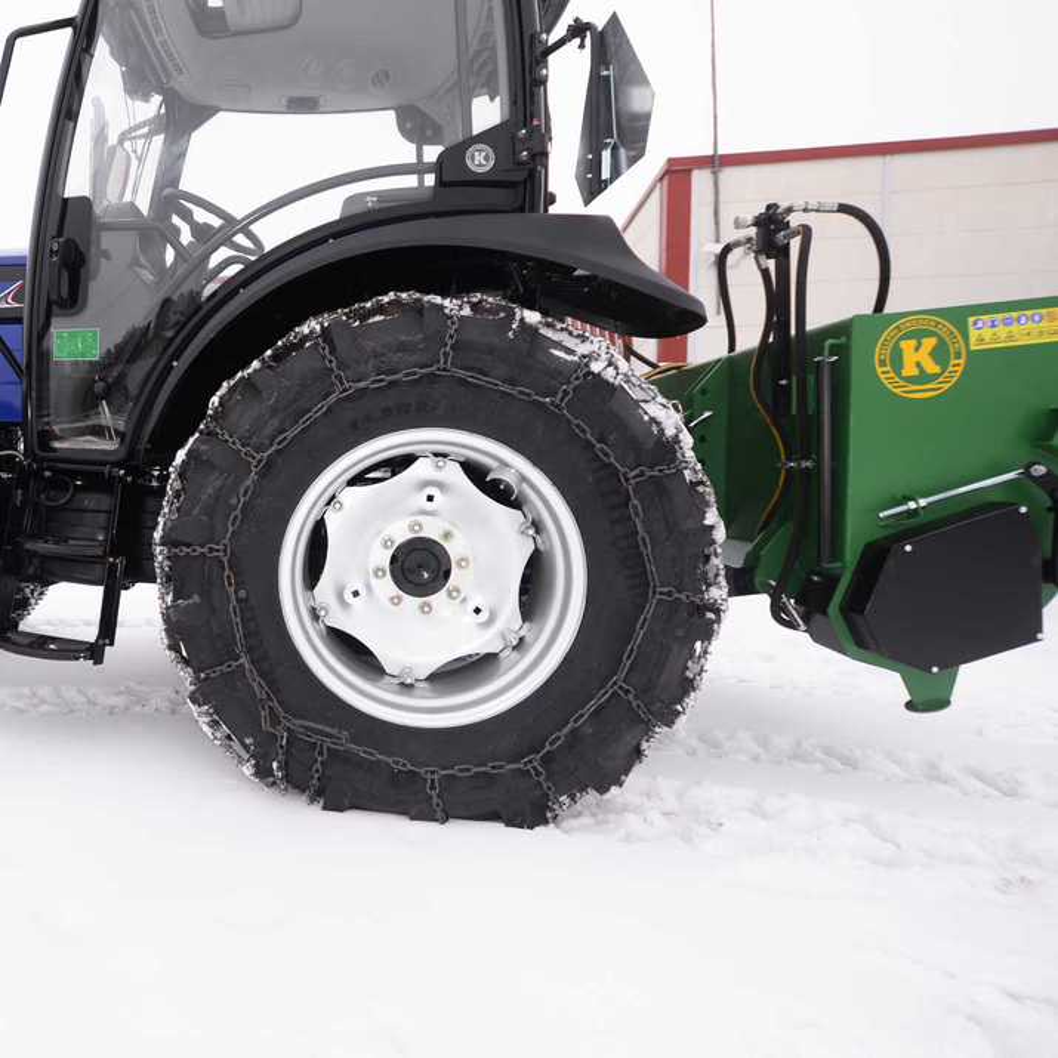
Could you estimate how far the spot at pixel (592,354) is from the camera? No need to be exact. The distance between the lens and the spot at pixel (592,354) is 2.5 metres.
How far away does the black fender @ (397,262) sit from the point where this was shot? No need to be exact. The z-distance from the camera to the black fender @ (397,262) is 2.7 metres.
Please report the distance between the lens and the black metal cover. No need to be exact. The black metal cover has a depth from the camera of 2.7 metres.
